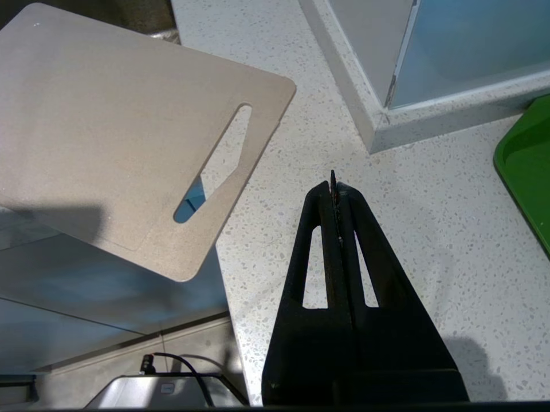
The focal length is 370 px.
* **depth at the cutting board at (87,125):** 0.404 m
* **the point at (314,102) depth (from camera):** 0.405 m
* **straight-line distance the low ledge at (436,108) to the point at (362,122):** 0.071 m
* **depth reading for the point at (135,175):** 0.376 m
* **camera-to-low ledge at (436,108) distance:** 0.343 m
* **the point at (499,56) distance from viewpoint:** 0.309 m
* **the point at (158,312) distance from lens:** 0.892 m
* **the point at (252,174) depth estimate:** 0.372 m
